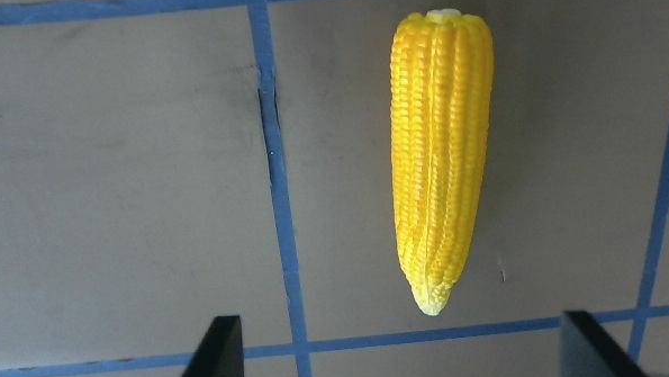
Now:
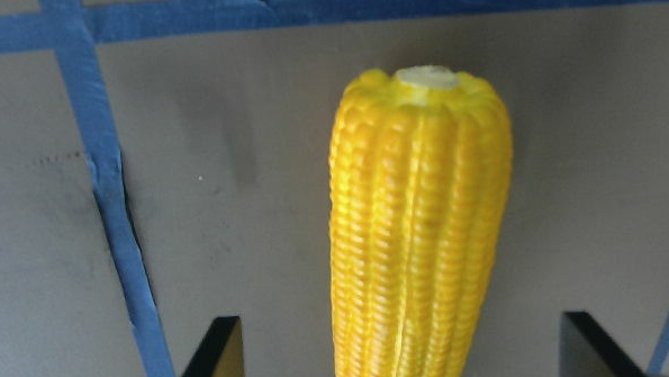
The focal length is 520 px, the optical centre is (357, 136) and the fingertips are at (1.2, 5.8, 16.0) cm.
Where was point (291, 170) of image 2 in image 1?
[369, 81]
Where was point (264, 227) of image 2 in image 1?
[352, 120]
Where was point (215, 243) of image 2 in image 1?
[322, 129]
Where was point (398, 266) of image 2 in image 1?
[427, 117]
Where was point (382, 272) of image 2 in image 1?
[419, 123]
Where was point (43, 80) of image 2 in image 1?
[240, 22]
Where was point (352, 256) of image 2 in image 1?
[402, 117]
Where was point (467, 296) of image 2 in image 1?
[470, 143]
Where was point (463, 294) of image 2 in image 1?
[468, 141]
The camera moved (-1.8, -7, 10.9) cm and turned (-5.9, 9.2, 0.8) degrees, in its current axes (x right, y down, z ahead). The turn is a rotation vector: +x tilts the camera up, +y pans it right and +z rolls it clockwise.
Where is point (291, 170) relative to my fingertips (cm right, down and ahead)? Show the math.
Match in image 1: (369, 81)
Lens distortion: small
With the camera's turn undone = (369, 81) rotated by (5.9, -9.2, -0.8) degrees = (283, 26)
Disparity in y = 26 - 170 = -144 px
Pixels from centre = 26 - 136 = -110 px
Depth = (focal length * move down - pixels from centre * move ahead) / disparity = (520 * (-7) - (-110) * 10.9) / (-144) = (-3640 - (-1199)) / (-144) = -2441 / (-144) = 17.0 cm
Right of the camera = (x - centre x) * depth / focal length = (291 - 357) * 17.0 / 520 = -2.2 cm
Down from the camera = (y - centre y) * depth / focal length = (170 - 136) * 17.0 / 520 = 1.1 cm
Offset = (right, down, depth) - fingertips = (-2.2, 1.1, 17.0) - (1.2, 5.8, 16.0) = (-3.4, -4.7, 1.0) cm
Between the fingers? no
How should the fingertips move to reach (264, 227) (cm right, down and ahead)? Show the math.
Match in image 1: (352, 120)
Lens distortion: small
With the camera's turn undone = (352, 120) rotated by (5.9, -9.2, -0.8) degrees = (267, 66)
Disparity in y = 66 - 227 = -161 px
Pixels from centre = 66 - 136 = -70 px
Depth = (focal length * move down - pixels from centre * move ahead) / disparity = (520 * (-7) - (-70) * 10.9) / (-161) = (-3640 - (-763)) / (-161) = -2877 / (-161) = 17.9 cm
Right of the camera = (x - centre x) * depth / focal length = (264 - 357) * 17.9 / 520 = -3.2 cm
Down from the camera = (y - centre y) * depth / focal length = (227 - 136) * 17.9 / 520 = 3.1 cm
Offset = (right, down, depth) - fingertips = (-3.2, 3.1, 17.9) - (1.2, 5.8, 16.0) = (-4.4, -2.7, 1.9) cm
Between the fingers? no
